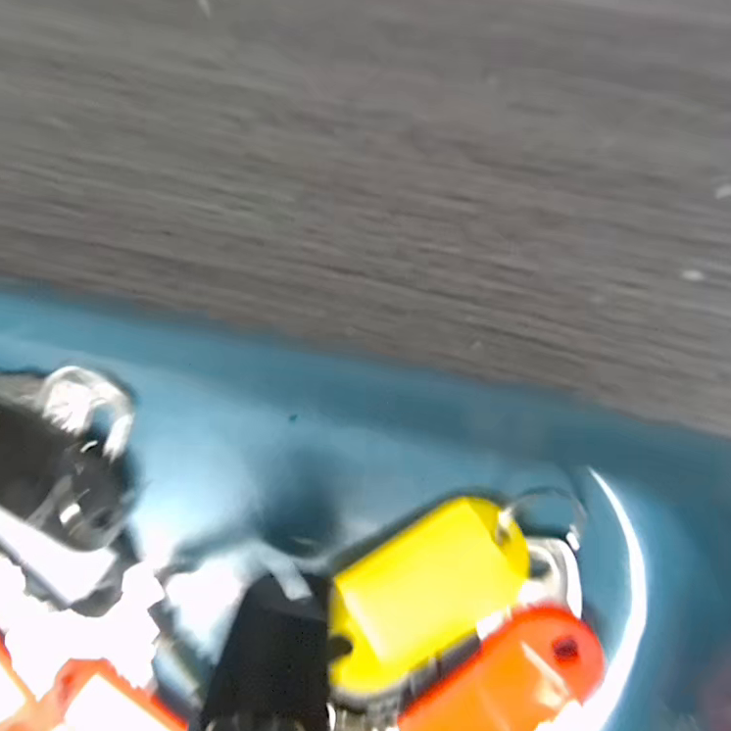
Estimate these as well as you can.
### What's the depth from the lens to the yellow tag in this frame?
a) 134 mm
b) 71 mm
a)

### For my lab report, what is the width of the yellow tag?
25 mm

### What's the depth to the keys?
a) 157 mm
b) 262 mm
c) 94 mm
a)

